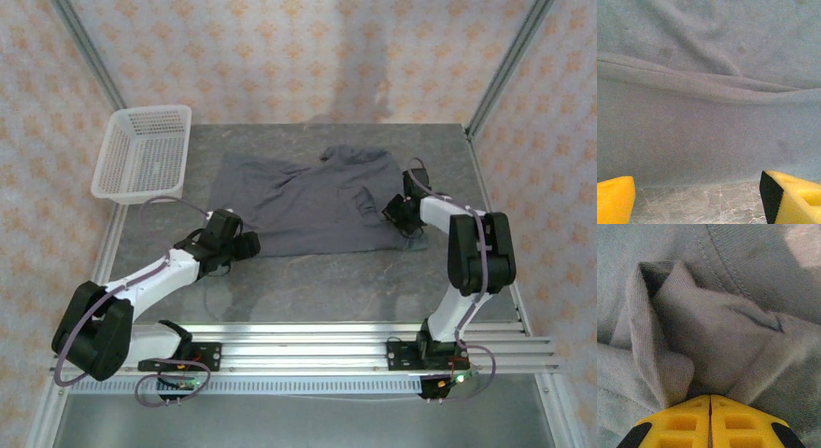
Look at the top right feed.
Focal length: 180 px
The camera is separated from the surface at x=803, y=124 by 0.188 metres.
Looking through the camera, the hem at pixel x=696, y=177 is about 0.145 metres away.
Between the surface at x=781, y=102 and the surface at x=627, y=81, the greater distance from the camera belongs to the surface at x=781, y=102.
